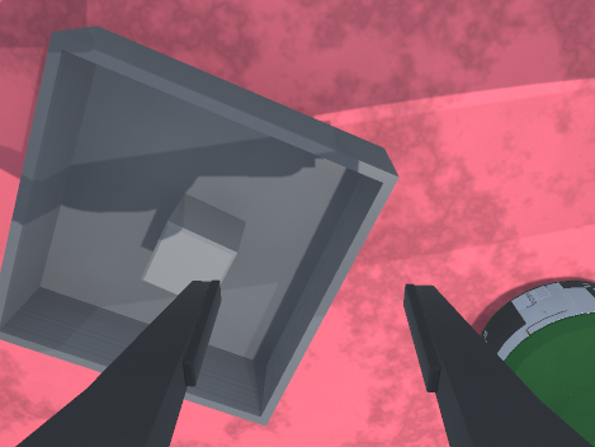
Camera distance of the tray located at (128,189)? -> about 22.7 cm
Looking at this photo, is point (589,277) or the block located at (193,246) farther from where the picture was taken? -> point (589,277)
Please report the distance between the lens and the can located at (586,357). -> about 22.2 cm
Could you check if point (400,410) is closer to the camera than 60 cm? Write 1 for yes and 0 for no. -> 1
What is the distance between the camera and point (457,17)? -> about 19.4 cm
